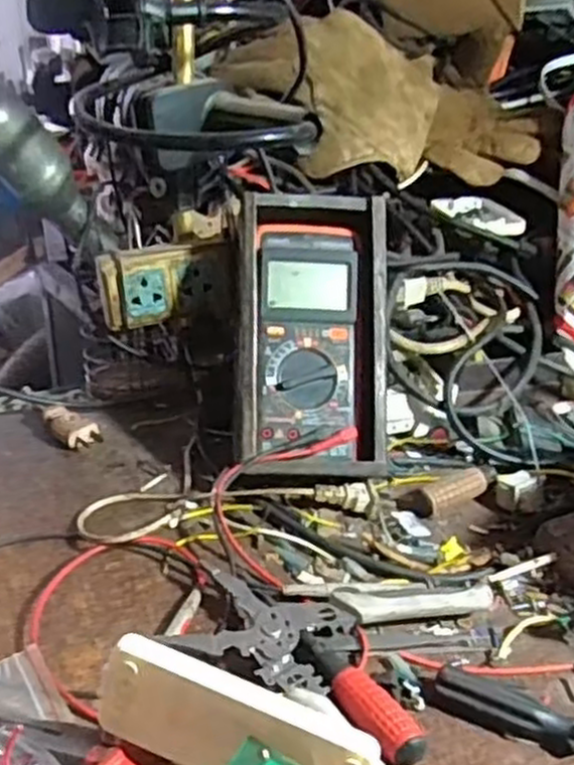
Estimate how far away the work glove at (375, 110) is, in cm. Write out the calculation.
Opposite edges: (212, 66), (540, 150)
Real size ≈ 32.1 cm
Size in pixels = √((540 - 212)² + (150 - 66)²) = 339 px
Focal length ≈ 780 px
Depth = focal length × real size / size in pixels = 780 × 32.1 / 339 = 73.9 cm
